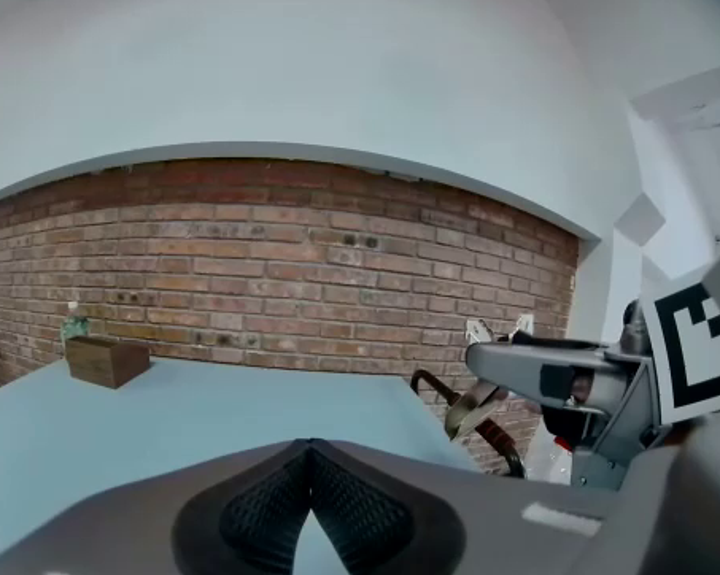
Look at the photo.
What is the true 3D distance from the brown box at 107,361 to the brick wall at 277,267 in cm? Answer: 53.2
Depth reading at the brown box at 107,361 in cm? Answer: 35.5
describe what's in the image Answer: A black gripper points over a pale blue table with a brown wooden block and a clear greenish bottle at the far left, a brick wall behind, and metal equipment with a black-and-white marker on the right.
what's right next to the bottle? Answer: a brown wooden box
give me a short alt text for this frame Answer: Gripper view of a nearly empty table
